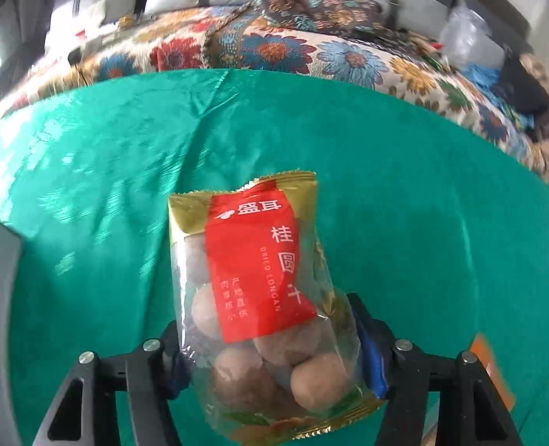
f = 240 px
- Taking 68 cm as the threshold, is the floral blanket at (273, 49) beyond it from the camera? Return JSON.
- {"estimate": false}
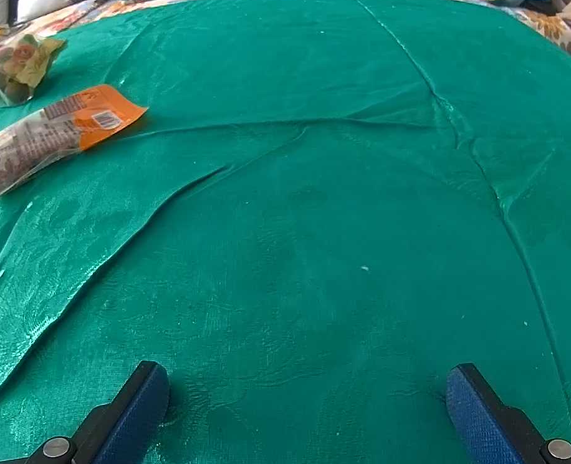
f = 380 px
- Taking 13 cm as the threshold, is the surface at (518, 422) beyond it from the camera? Return JSON.
- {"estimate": false}
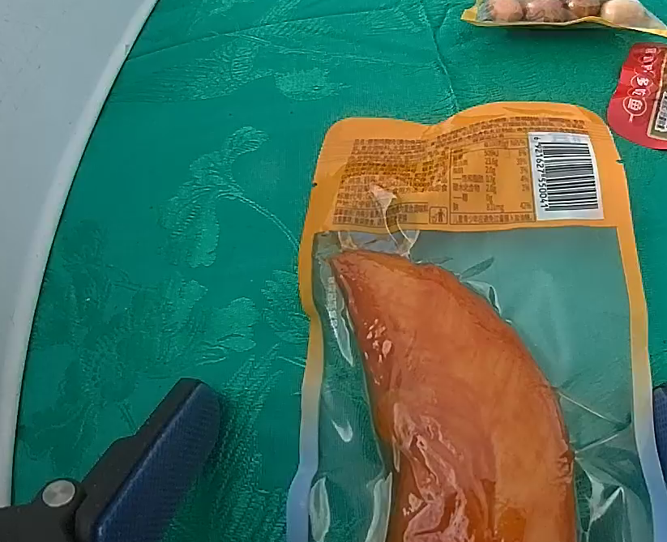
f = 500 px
- Taking 10 cm as the threshold, is the surface at (651, 130) beyond it from the camera? Return JSON.
- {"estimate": true}
